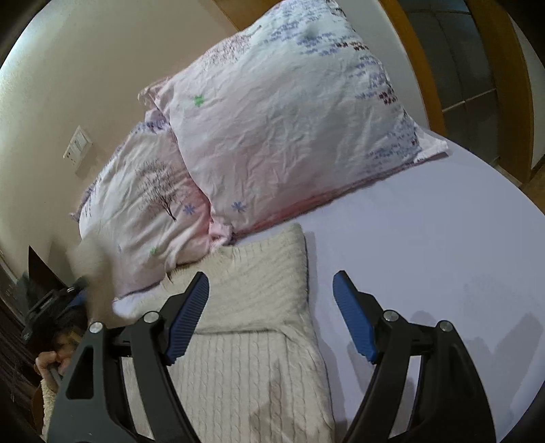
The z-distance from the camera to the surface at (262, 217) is 14.0 in.
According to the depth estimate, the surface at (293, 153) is 11.0 in from the camera.
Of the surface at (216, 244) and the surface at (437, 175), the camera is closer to the surface at (437, 175).
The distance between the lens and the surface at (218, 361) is 8.5 in.
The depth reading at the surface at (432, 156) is 10.5 in.
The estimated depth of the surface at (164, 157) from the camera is 14.4 in.
